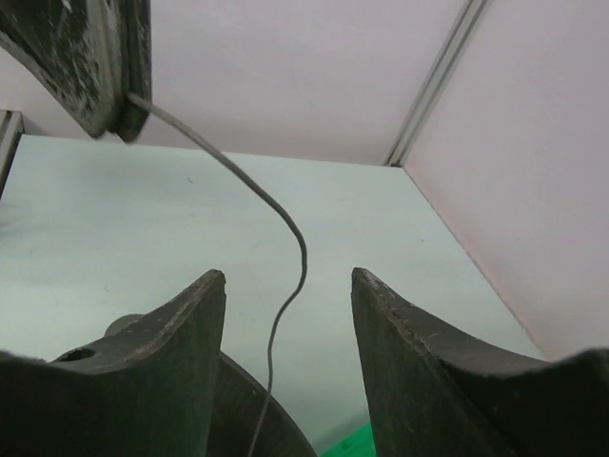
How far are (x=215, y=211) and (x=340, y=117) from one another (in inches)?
14.37

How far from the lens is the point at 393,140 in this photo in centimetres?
91.5

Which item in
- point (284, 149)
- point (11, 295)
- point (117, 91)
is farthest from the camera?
point (284, 149)

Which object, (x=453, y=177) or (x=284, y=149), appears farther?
(x=284, y=149)

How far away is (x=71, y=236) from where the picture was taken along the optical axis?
0.488m

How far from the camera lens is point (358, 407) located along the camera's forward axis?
439 millimetres

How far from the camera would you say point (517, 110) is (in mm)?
668

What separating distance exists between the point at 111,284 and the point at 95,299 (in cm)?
2.6

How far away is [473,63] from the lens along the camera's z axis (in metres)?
0.748

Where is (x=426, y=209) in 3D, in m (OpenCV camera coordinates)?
(0.232, -0.035, 0.790)

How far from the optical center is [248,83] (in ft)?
2.357

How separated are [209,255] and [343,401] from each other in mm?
244

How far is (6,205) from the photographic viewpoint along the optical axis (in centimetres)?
49.3

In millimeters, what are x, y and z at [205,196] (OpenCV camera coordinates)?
(-152, -49, 619)

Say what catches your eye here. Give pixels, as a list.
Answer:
- wire (282, 214)

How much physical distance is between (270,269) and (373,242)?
0.195 meters

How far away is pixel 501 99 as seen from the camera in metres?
0.695

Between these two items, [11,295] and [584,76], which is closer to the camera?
[11,295]
